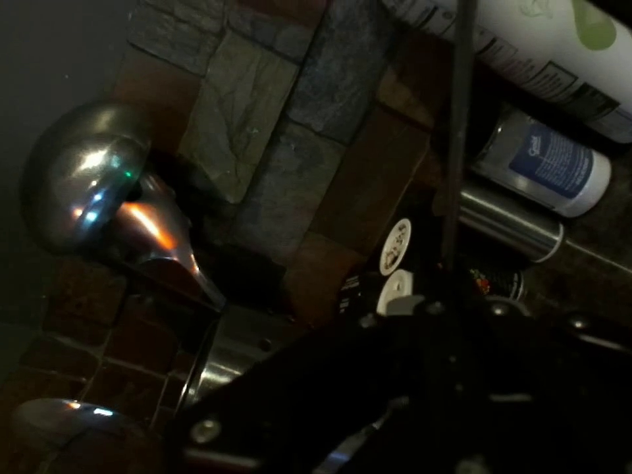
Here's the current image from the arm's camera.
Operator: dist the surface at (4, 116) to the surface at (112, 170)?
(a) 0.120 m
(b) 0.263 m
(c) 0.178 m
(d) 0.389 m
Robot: (a) 0.120 m
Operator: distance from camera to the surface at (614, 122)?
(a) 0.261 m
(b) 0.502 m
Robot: (a) 0.261 m
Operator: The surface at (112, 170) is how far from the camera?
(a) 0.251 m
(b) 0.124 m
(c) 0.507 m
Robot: (a) 0.251 m
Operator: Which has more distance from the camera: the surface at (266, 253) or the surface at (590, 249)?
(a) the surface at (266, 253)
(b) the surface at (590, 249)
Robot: (a) the surface at (266, 253)
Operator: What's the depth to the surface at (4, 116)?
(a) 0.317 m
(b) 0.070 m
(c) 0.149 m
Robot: (a) 0.317 m
